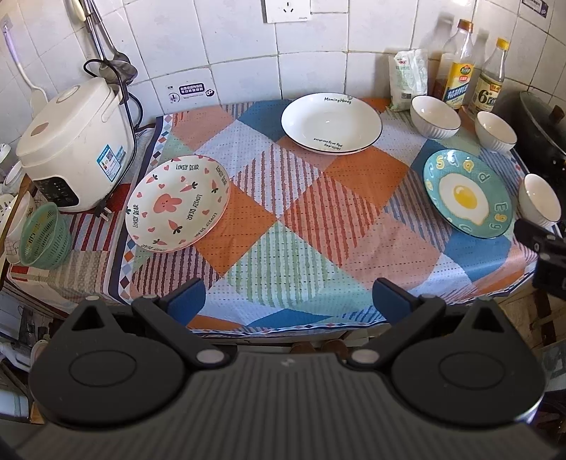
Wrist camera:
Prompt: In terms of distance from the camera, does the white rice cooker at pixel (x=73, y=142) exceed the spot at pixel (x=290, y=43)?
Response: no

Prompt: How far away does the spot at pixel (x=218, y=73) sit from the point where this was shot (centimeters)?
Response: 52.1 centimeters

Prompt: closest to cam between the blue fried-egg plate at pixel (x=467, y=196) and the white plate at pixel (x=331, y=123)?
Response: the blue fried-egg plate

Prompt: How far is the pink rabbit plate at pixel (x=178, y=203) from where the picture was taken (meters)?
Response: 0.446 meters

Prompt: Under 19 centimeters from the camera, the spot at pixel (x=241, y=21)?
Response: no

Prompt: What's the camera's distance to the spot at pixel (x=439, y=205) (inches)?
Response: 15.6 inches

